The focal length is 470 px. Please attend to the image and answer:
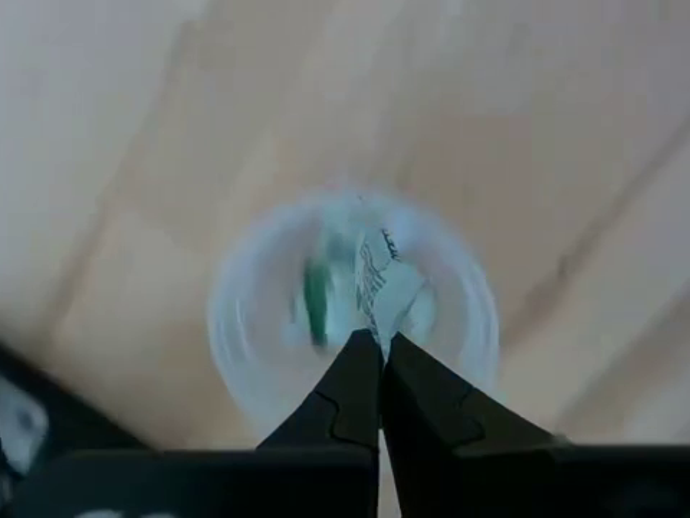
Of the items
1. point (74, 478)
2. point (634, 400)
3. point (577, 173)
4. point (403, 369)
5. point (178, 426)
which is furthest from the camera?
point (178, 426)

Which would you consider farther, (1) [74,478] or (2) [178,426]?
(2) [178,426]

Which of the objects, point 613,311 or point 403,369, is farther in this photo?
point 613,311

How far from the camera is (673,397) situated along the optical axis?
0.209 metres

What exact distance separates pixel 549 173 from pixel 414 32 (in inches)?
3.07

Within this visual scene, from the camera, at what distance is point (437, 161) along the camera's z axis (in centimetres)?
19.6

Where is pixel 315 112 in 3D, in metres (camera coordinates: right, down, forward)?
(-0.013, -0.062, 0.198)

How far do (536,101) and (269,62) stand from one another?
0.359 feet

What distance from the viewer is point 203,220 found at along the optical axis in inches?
8.63

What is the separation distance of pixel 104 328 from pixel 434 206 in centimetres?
18.4

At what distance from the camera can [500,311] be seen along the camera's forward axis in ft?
0.688

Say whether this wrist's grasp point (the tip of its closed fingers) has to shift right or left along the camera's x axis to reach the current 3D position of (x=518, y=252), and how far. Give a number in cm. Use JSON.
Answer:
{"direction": "right", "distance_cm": 6.8}

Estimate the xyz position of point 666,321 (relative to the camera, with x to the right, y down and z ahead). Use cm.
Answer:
(13.6, 2.7, 20.0)

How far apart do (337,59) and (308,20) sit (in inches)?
0.75

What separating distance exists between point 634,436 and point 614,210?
10.7 cm

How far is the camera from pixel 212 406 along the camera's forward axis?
0.249 meters

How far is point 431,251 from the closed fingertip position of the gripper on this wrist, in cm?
10.3

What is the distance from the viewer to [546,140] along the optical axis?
188 millimetres

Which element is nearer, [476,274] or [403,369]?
[403,369]

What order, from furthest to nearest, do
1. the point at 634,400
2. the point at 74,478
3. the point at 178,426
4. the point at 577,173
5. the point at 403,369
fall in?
the point at 178,426 → the point at 634,400 → the point at 577,173 → the point at 403,369 → the point at 74,478

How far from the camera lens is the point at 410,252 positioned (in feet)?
0.664

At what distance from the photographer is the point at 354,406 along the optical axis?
0.227 ft

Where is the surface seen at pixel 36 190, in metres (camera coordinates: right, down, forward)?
(-0.156, -0.035, 0.228)

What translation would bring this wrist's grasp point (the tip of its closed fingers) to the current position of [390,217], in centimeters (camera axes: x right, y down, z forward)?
(1.3, -3.8, 9.3)

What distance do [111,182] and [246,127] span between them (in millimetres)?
75

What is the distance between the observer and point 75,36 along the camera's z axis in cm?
20.4

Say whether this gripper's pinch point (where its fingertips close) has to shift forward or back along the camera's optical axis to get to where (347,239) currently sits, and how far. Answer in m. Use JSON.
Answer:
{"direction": "forward", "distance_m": 0.092}
